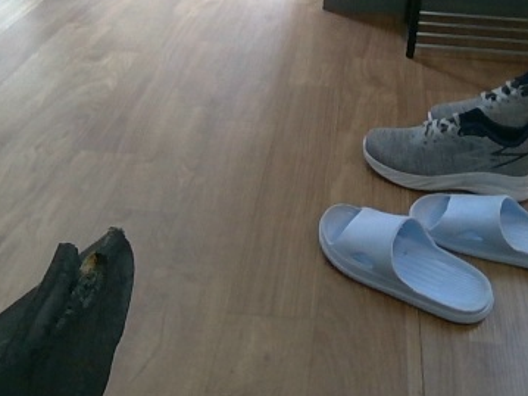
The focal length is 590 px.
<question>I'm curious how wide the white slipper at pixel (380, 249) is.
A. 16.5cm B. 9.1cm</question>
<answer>B. 9.1cm</answer>
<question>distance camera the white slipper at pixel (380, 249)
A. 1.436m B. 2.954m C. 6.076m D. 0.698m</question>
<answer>D. 0.698m</answer>
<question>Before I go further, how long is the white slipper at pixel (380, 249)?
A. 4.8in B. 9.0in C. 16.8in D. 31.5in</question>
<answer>B. 9.0in</answer>
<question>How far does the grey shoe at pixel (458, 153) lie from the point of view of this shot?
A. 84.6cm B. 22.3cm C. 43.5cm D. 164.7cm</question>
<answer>A. 84.6cm</answer>
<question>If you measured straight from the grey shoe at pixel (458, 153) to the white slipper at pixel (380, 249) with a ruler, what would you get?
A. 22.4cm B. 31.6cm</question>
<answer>A. 22.4cm</answer>
